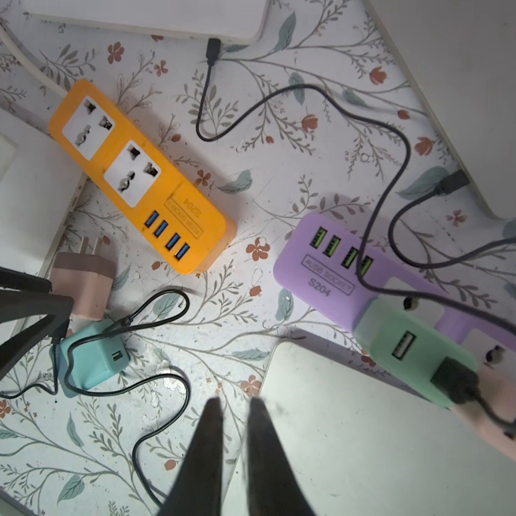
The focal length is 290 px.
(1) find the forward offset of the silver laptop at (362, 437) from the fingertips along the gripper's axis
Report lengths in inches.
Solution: 2 inches
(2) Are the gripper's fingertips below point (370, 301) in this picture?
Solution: Yes
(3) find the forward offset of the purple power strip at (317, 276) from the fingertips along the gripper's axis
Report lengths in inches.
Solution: 4 inches
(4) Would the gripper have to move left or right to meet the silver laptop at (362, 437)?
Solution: Right
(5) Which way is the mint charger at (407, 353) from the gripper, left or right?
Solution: Right
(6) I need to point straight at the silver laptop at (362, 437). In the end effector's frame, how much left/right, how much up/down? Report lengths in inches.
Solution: Right by 3 inches, then down by 4 inches
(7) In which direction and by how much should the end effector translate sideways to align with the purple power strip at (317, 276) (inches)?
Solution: Right by 2 inches
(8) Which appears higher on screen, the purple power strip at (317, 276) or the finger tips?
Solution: The purple power strip at (317, 276)
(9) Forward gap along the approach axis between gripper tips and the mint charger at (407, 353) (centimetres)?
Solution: 3 centimetres
